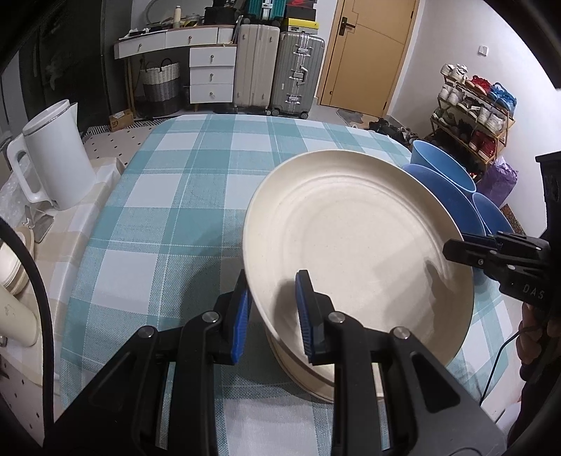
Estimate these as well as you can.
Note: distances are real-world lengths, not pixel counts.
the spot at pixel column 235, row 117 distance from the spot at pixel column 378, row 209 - 0.5m
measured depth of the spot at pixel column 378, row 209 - 0.2m
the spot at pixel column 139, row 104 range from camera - 1.8m
